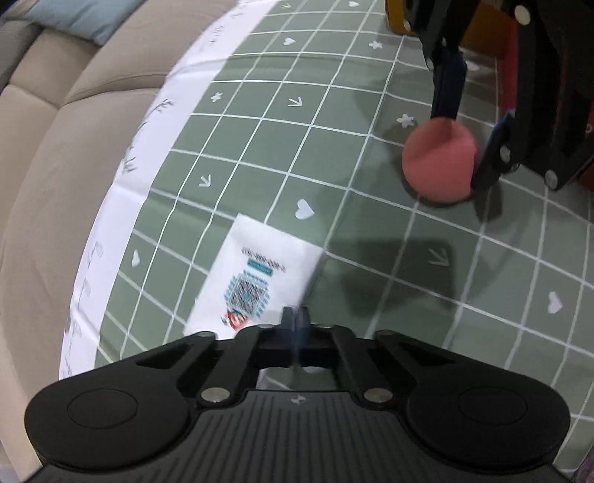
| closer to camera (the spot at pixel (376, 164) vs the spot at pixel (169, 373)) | spot at pixel (169, 373) |
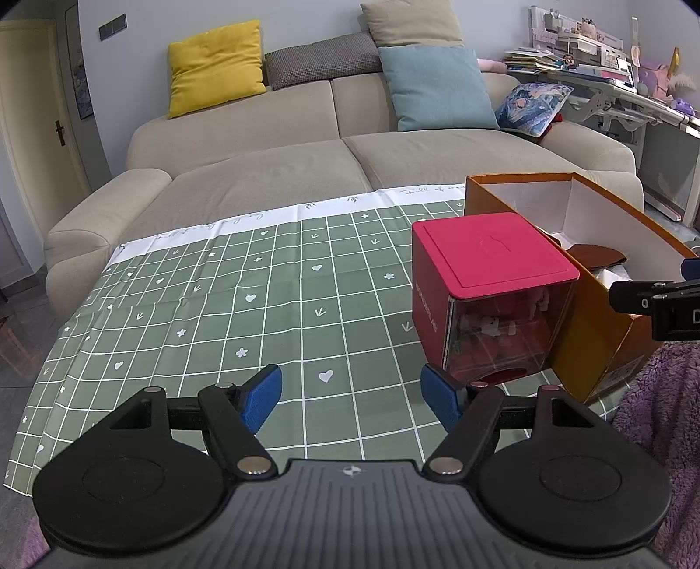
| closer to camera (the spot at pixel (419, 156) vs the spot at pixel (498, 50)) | spot at pixel (419, 156) |
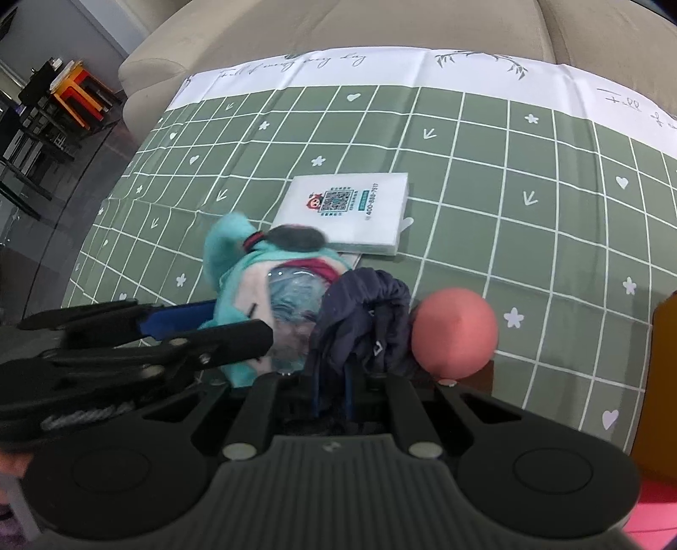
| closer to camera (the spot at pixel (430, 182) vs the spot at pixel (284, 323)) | spot at pixel (284, 323) |
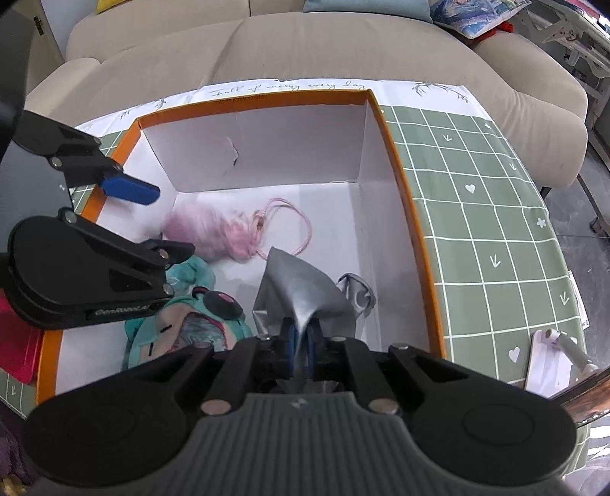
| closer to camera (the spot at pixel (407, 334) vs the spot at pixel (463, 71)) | spot at pixel (407, 334) |
